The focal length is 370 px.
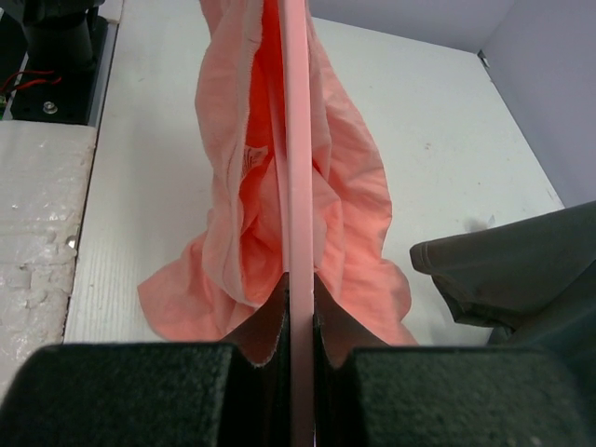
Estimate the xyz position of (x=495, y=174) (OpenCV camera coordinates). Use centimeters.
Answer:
(31.3, -9.0, 59.8)

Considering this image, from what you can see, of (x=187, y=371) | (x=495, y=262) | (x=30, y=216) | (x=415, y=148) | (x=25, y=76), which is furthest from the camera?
(x=415, y=148)

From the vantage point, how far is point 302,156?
0.344 ft

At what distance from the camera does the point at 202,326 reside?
32.5cm

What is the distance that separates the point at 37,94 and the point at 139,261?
0.228m

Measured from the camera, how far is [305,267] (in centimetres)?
10.2

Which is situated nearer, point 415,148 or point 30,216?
point 30,216

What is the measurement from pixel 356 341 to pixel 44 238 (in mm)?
351

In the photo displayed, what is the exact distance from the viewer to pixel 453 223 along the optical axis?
0.510 m

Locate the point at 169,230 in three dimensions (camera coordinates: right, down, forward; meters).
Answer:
(-0.140, 0.001, 0.376)

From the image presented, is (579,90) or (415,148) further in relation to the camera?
(579,90)

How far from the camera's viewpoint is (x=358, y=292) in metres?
0.352

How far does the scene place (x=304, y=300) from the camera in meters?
0.102

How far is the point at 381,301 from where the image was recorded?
1.150 feet

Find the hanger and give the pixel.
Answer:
(296, 140)

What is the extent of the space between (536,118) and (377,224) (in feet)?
1.773

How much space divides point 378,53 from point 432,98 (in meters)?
0.133

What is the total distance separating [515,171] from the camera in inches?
24.40
